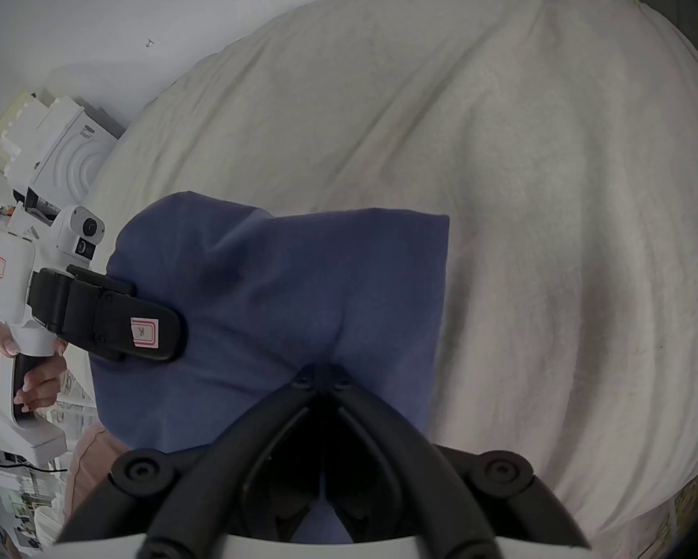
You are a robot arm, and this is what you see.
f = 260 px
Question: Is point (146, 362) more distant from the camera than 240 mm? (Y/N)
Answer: N.

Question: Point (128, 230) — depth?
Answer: About 133 mm.

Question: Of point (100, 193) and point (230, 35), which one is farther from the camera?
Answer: Point (230, 35).

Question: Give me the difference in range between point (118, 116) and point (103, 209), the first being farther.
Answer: About 459 mm.

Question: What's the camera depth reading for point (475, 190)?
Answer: About 129 mm.

